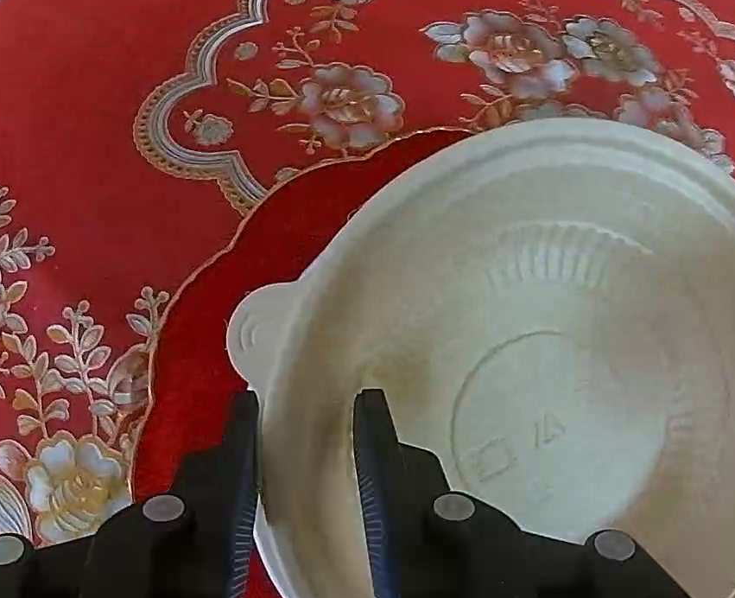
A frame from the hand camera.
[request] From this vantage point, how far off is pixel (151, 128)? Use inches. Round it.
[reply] 9
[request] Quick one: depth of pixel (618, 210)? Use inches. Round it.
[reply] 5
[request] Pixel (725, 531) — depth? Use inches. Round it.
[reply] 5
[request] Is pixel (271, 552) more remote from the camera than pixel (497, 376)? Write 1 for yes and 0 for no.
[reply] 0
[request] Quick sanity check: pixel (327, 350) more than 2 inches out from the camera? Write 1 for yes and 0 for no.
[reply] 1
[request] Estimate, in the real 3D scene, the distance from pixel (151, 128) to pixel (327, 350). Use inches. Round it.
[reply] 6
